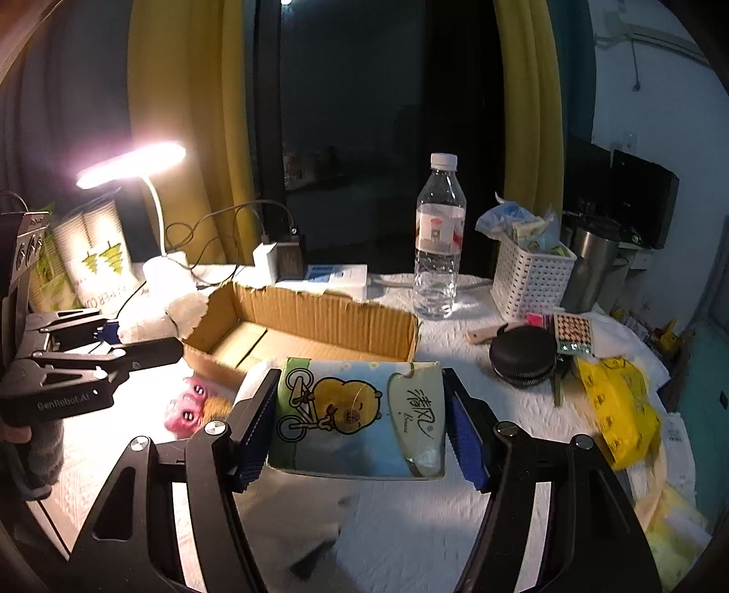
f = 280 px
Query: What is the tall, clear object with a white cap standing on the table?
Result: It is a plastic bottle.
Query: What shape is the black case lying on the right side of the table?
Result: Round
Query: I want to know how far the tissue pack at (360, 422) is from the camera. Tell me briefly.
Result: Its depth is about 9.2 cm.
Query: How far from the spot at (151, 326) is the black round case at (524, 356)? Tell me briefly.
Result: roughly 34.5 cm
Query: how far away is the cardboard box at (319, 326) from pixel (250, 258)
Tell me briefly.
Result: It comes to 42.5 cm.
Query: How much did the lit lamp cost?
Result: Can't tell from the photo.
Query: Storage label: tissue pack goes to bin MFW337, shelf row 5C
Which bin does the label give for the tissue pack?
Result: Bin MFW337
